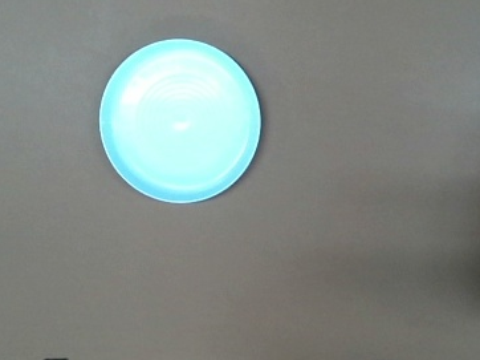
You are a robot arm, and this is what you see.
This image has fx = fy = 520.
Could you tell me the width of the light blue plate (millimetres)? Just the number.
186
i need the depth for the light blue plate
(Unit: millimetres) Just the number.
594
